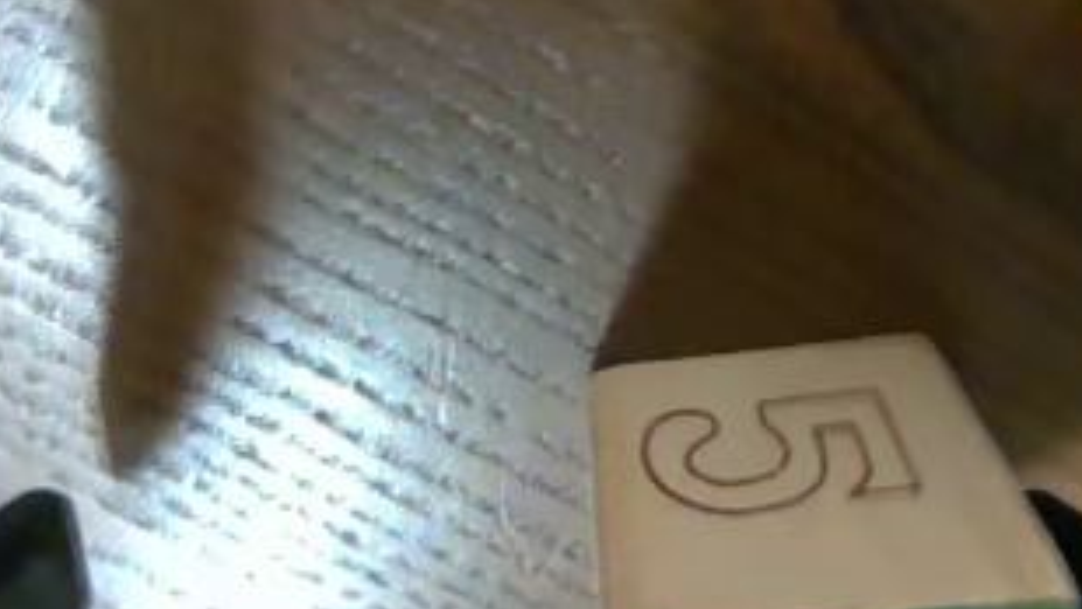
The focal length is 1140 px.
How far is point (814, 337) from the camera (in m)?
0.097
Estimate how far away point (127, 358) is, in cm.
9.9
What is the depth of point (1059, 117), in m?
0.089
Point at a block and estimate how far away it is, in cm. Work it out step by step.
Pixel: (838, 593)
Edges: (605, 585), (1056, 556)
Size in pixels = sqrt((1056 - 605)**2 + (585 - 556)**2) = 452 px
Actual size ~ 2.9 cm
Depth = focal length * actual size / size in pixels = 1140 * 2.9 / 452 = 7.3 cm
